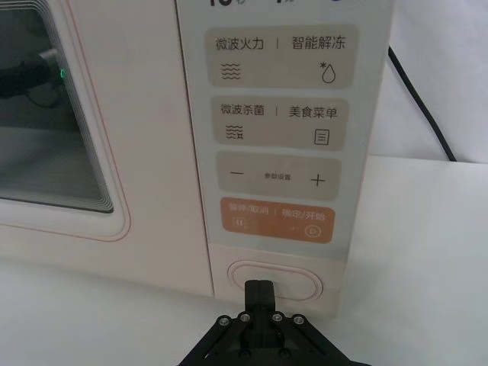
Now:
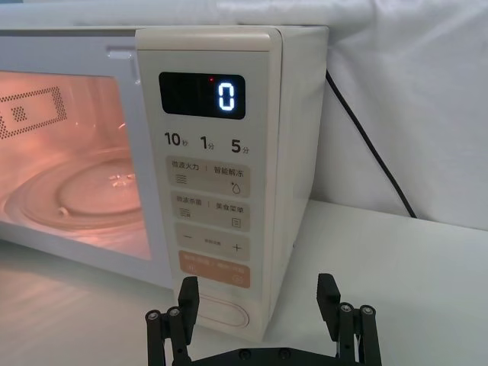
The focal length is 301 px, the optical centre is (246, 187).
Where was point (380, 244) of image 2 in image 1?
[430, 192]
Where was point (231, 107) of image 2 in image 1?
out of view
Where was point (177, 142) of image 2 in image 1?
[226, 1]
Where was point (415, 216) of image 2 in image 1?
[455, 158]
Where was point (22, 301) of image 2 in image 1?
out of view
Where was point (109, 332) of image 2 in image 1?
[121, 329]
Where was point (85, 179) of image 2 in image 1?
hidden
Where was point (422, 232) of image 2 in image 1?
[471, 176]
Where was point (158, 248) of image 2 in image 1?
[187, 199]
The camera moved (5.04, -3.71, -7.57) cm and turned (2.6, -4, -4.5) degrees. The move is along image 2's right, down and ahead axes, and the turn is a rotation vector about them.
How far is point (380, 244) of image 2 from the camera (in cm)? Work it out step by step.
Same point in image 1: (430, 192)
Lens distortion: small
Without the rotation = (430, 192) rotated by (-2.6, 4, 4.5) degrees = (459, 222)
Disparity in x = 459 - 380 = 79 px
Pixels from centre = 459 - 246 = 213 px
Depth = (focal length × move right - pixels from centre × move ahead) / disparity = (301 × 5.04 - 213 × (-7.57)) / 79 = (1517.04 - (-1612.41)) / 79 = 3129.45 / 79 = 39.6 cm
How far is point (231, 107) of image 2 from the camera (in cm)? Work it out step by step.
Same point in image 1: out of view, so can't triangulate
Estimated depth ≈ 16.9 cm
